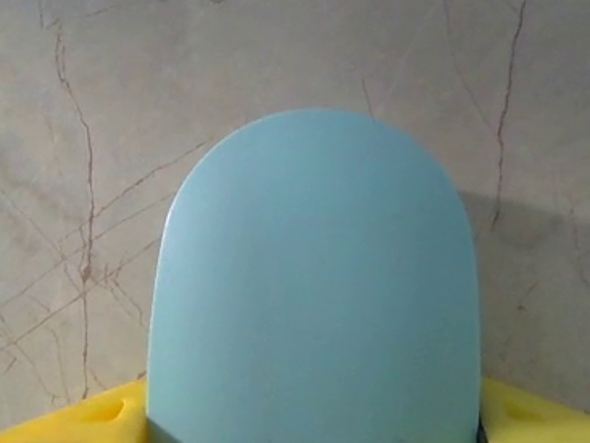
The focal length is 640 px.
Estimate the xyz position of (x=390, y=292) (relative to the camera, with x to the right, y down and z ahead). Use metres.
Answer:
(0.011, 0.008, 0.076)

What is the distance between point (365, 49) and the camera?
10.7cm

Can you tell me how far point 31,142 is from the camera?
111 mm

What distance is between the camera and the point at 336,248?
0.08 metres

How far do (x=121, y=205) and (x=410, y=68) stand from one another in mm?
54

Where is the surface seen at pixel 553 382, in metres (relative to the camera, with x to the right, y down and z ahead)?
(0.039, 0.024, 0.096)

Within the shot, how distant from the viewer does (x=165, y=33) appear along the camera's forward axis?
11.1 centimetres

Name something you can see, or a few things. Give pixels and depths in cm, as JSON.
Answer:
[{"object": "pale teal charging case", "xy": [313, 321], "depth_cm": 7.6}]

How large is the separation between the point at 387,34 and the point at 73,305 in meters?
0.07

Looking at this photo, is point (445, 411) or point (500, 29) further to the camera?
point (500, 29)

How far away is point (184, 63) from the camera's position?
11.0 cm

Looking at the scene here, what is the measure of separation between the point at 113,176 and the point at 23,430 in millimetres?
46

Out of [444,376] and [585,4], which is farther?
[585,4]

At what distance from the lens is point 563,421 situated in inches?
3.02

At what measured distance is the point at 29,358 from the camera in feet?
0.35

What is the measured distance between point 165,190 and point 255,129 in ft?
0.10

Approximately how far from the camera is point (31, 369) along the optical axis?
10.6 centimetres
